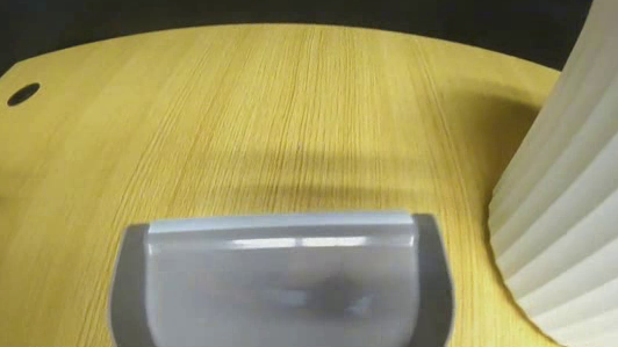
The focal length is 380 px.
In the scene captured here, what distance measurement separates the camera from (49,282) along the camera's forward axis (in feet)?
0.73

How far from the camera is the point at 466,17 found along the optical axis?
16.21 inches

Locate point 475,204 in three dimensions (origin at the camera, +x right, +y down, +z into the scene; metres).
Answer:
(0.132, 0.022, 0.276)

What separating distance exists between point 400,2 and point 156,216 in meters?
0.39

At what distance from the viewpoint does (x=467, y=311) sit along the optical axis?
0.21 meters

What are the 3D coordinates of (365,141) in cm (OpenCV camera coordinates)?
(4.8, -3.3, 31.9)

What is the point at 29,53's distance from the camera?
46.3 cm

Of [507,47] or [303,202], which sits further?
[507,47]

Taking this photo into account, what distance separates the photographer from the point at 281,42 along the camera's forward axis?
44.8 centimetres

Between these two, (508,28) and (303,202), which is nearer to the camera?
(303,202)

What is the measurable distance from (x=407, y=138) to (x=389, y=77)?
4.35 inches

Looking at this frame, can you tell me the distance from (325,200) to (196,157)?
0.385 feet

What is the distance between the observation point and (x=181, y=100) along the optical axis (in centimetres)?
36.5

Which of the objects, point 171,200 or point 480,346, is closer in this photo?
point 480,346

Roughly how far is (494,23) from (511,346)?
1.401 feet

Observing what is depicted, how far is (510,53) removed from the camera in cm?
45.5

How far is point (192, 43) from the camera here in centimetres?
45.8
